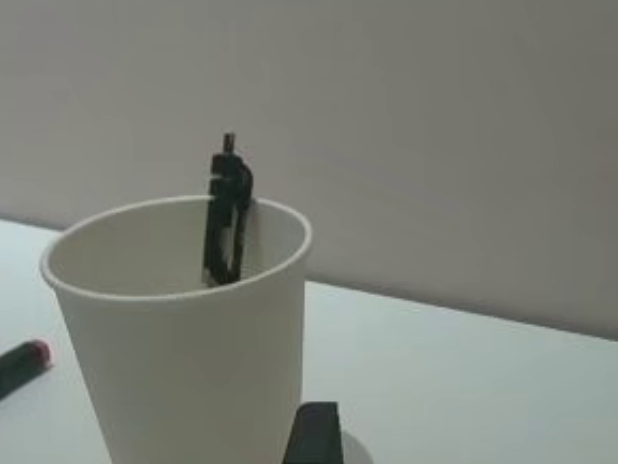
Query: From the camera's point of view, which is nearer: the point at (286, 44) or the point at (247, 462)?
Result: The point at (247, 462)
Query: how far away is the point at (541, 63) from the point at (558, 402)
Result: 16.6 cm
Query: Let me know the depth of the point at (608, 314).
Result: 43.8 cm
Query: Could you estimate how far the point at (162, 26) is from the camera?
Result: 51.8 cm
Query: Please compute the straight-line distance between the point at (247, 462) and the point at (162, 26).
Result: 30.5 cm
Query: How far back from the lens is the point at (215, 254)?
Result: 32.3 cm
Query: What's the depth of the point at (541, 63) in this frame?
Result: 40.6 cm
